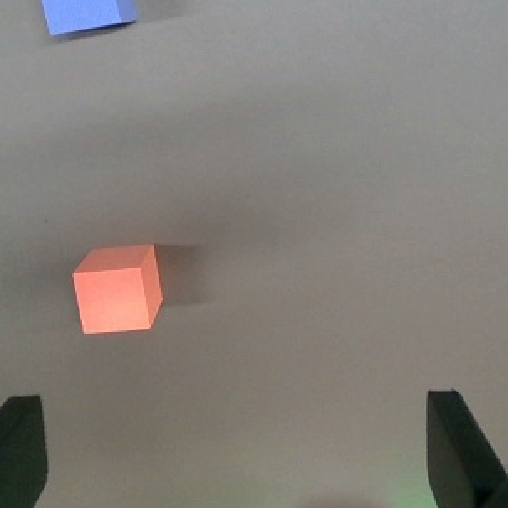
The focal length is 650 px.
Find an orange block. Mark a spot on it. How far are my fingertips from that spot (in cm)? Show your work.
Where the fingertips would meet: at (236, 403), depth ~ 16.4 cm
Orange block: at (116, 280), depth ~ 57.7 cm
Ahead = object depth - fingertip depth = 57.7 - 16.4 = 41.3 cm
Right of the fingertips ~ -13.4 cm
Down from the fingertips ~ 4.2 cm
Distance = sqrt(ahead**2 + right**2 + down**2) = sqrt(41.3**2 + (-13.4)**2 + 4.2**2) = 43.6 cm
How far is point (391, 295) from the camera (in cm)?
63.9
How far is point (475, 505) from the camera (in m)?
0.12
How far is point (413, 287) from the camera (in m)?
0.64
